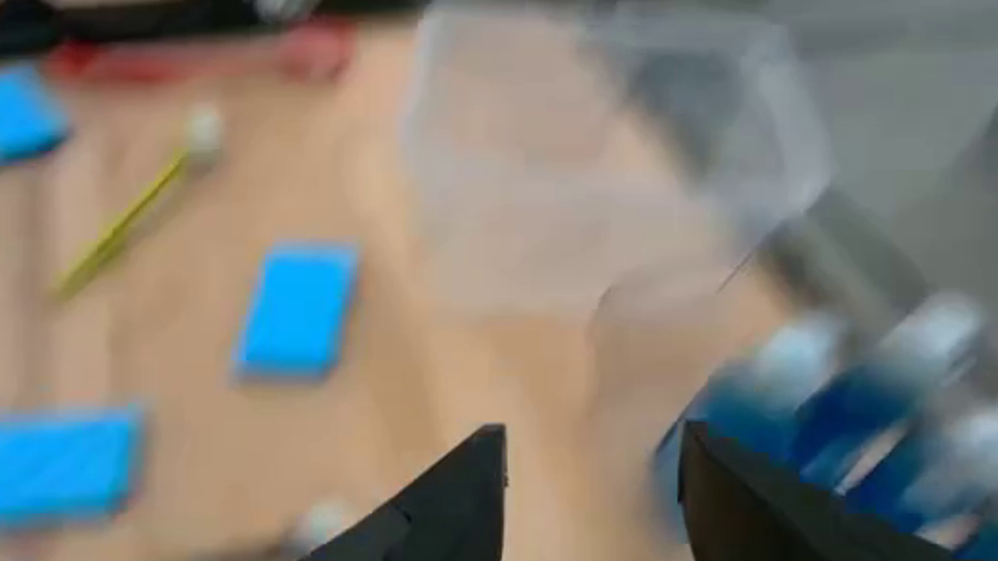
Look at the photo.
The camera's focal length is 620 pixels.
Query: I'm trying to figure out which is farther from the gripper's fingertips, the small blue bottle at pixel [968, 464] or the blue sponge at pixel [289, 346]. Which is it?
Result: the blue sponge
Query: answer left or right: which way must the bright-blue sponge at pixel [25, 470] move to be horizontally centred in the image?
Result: right
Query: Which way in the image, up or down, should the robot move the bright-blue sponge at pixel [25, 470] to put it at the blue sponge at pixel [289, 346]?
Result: up
